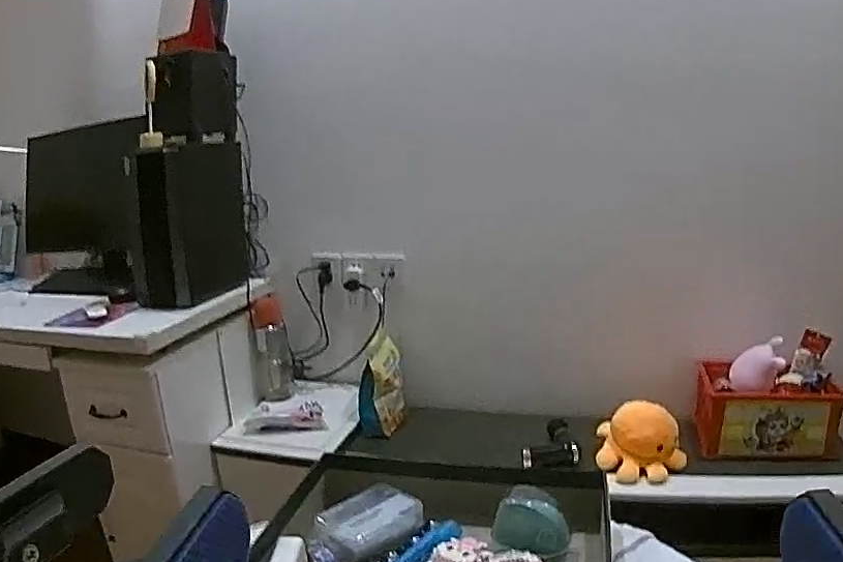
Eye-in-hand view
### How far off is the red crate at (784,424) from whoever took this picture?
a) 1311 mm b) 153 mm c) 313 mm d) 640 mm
a)

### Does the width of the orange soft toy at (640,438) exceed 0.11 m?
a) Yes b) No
a)

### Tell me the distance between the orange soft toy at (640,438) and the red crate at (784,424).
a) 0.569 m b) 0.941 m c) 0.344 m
c)

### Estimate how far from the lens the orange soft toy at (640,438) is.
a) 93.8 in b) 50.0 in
b)

